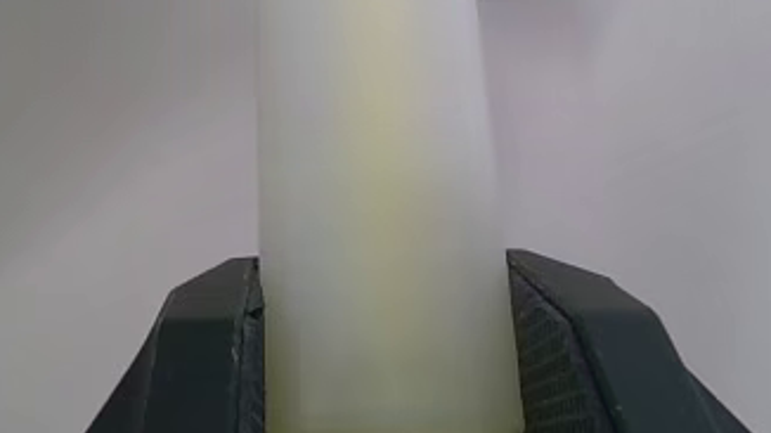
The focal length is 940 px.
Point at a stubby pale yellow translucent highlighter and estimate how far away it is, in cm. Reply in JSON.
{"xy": [386, 292], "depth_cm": 8.7}
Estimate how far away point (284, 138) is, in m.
0.094
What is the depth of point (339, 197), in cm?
9.0
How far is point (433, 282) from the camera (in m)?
0.087
